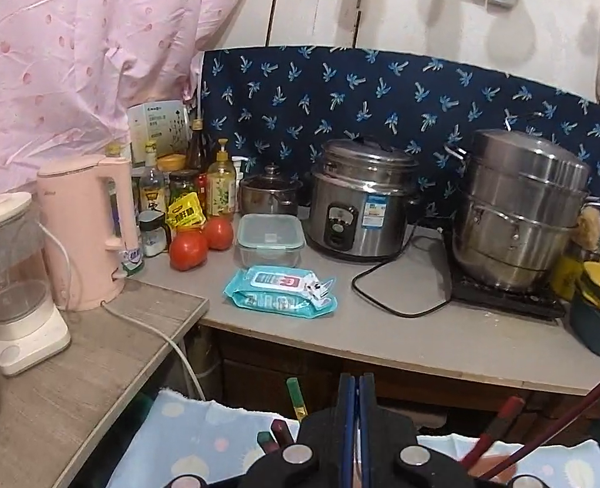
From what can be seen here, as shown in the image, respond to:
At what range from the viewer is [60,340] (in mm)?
445

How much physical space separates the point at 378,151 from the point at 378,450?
0.78 metres

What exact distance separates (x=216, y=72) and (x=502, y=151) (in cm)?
89.5

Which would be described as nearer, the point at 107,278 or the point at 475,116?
the point at 107,278

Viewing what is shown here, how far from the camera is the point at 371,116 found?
0.98 metres

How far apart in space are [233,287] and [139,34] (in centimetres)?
71.6

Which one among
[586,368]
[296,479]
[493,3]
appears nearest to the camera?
[296,479]

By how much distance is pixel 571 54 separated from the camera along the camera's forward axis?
80.7cm

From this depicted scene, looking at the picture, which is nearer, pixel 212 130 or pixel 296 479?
pixel 296 479

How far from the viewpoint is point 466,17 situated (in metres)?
0.88

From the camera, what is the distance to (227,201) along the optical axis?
993mm

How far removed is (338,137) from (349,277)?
47.0cm

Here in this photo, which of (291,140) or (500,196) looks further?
(291,140)

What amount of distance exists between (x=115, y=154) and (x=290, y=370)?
0.69 m

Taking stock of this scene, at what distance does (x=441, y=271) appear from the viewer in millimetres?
850

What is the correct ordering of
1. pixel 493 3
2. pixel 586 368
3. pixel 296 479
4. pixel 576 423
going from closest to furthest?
pixel 296 479
pixel 586 368
pixel 576 423
pixel 493 3

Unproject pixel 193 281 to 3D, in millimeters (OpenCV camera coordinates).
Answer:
(-221, 72, 724)

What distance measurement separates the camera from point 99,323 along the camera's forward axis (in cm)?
53.1

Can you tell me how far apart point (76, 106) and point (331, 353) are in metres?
0.74

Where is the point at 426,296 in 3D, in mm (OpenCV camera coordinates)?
(271, 109, 735)

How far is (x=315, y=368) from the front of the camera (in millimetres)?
735

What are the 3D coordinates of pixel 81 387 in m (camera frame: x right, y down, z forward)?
(-0.307, 0.179, 0.401)

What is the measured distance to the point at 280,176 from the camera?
1052mm
